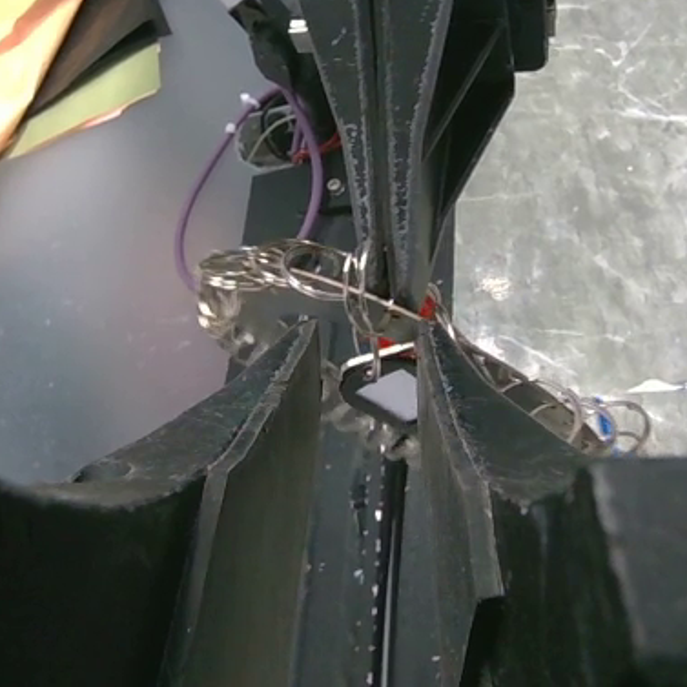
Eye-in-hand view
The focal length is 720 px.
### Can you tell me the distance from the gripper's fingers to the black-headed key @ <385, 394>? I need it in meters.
Around 0.029m.

